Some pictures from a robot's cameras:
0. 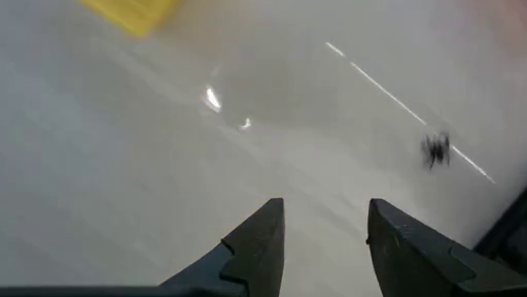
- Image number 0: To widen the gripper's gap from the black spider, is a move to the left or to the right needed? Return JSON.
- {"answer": "left"}
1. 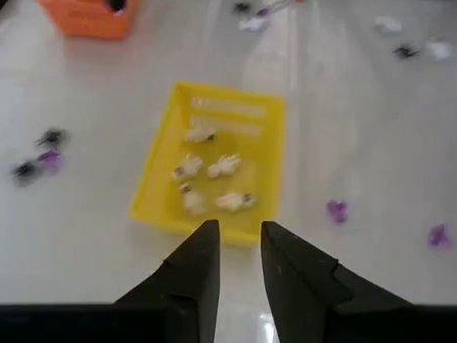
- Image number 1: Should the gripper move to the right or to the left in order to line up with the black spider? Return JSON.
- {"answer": "left"}
